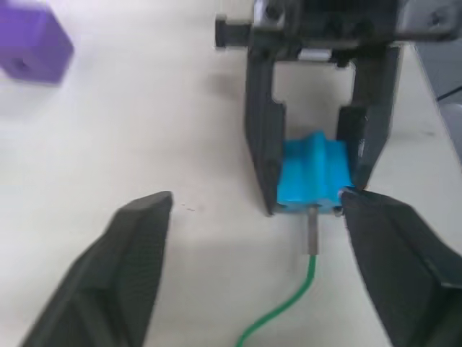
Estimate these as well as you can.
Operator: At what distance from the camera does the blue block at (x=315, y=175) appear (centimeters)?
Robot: 11.6 cm
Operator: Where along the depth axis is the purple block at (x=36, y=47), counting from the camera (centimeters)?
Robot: 14.6 cm
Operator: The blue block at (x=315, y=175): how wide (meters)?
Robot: 0.029 m
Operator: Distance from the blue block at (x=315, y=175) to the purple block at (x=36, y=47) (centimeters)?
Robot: 15.3 cm
